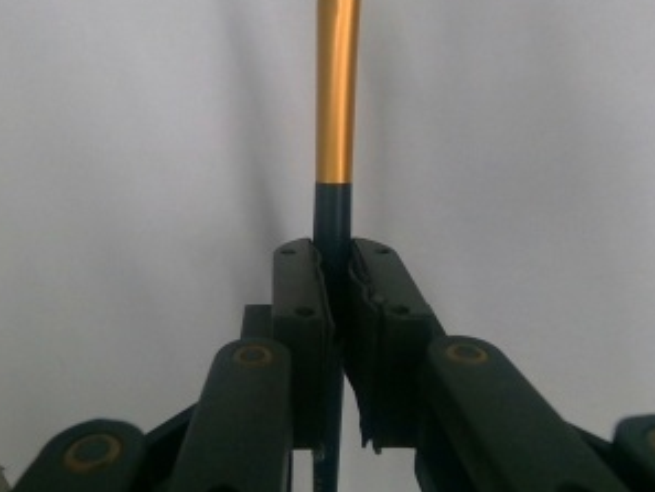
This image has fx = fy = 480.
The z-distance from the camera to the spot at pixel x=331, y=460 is 0.10 m.
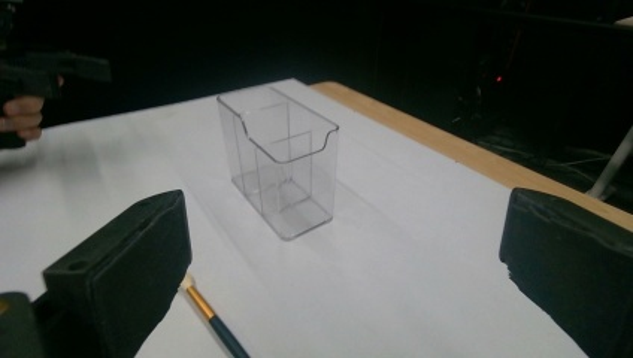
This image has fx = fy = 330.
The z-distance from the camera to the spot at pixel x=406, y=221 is 0.33 m.
